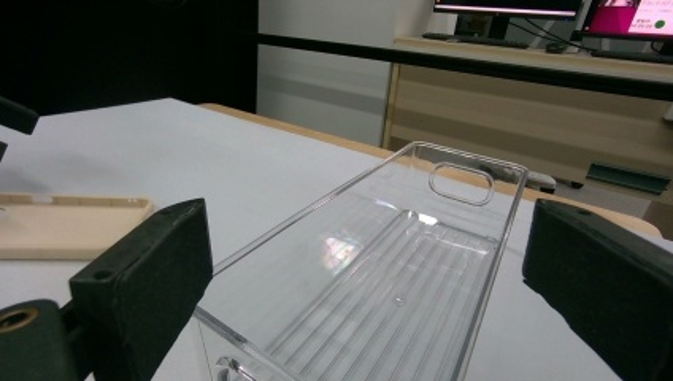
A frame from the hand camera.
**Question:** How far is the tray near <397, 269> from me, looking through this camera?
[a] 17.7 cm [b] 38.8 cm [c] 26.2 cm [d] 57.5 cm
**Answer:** c

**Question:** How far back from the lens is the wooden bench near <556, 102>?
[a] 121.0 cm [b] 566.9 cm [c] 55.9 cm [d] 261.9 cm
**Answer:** a

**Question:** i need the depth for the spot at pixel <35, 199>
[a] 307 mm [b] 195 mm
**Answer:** a

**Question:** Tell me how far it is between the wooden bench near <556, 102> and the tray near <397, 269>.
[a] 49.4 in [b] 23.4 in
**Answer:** a

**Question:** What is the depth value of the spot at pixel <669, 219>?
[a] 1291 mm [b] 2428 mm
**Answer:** a

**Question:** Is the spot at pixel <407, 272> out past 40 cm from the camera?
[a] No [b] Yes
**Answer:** a

